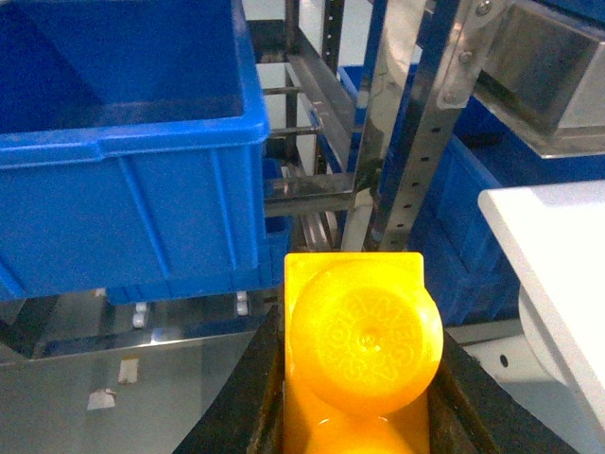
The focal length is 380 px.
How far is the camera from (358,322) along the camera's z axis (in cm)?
7.0

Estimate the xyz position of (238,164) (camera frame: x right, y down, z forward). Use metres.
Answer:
(-0.054, -0.054, 0.288)

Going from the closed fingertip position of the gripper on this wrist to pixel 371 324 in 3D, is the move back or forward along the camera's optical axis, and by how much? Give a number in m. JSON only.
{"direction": "back", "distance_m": 0.030}

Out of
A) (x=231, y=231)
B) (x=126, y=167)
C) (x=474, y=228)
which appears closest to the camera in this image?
(x=126, y=167)

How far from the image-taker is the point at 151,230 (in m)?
0.323

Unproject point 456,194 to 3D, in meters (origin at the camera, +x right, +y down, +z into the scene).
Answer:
(0.235, -0.068, 0.622)

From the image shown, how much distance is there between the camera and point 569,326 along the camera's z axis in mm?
331

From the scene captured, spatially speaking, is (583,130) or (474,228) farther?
(474,228)

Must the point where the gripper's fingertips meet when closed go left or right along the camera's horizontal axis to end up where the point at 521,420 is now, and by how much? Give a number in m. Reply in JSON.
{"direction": "right", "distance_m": 0.026}

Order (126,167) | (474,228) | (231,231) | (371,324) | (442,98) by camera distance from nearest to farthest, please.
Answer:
1. (371,324)
2. (126,167)
3. (231,231)
4. (442,98)
5. (474,228)

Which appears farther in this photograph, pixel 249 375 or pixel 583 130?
pixel 583 130

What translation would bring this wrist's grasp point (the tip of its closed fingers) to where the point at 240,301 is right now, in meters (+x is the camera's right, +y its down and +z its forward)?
(-0.178, 0.135, 0.830)

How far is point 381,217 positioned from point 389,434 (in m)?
0.519

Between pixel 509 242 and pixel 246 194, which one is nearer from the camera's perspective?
pixel 246 194

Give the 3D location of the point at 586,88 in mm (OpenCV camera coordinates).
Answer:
(228, -123, 317)

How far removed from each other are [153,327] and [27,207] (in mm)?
633

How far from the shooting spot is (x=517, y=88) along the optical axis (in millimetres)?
394

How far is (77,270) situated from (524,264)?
1.394 feet

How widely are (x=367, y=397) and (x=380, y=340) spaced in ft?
0.034

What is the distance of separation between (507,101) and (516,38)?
6.1 cm

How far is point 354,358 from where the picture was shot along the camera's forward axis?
68 mm

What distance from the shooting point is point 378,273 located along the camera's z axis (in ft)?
0.248

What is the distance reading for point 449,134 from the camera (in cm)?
46.0

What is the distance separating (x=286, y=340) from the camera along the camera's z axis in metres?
0.079

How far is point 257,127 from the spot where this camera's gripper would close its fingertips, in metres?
0.201

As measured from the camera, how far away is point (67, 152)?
0.808 ft

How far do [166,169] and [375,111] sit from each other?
0.282 m
